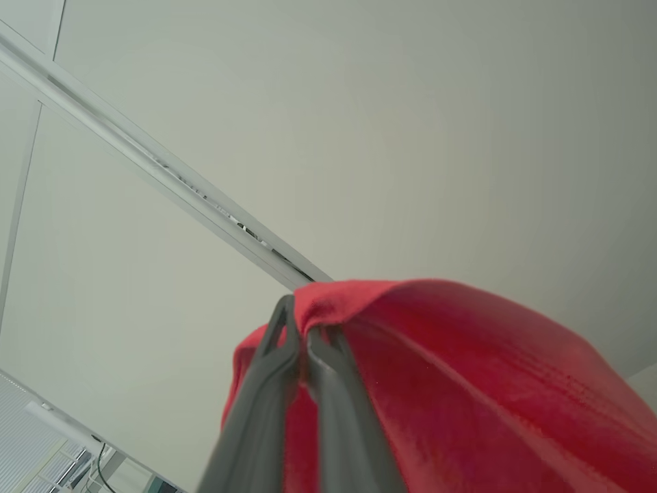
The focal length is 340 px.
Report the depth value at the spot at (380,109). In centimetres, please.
47.1
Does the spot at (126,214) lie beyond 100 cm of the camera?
No.
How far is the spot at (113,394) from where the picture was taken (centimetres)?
87.2
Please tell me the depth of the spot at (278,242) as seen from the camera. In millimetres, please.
598
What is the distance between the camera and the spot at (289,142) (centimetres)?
51.3
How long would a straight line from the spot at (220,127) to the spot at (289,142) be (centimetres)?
11.6
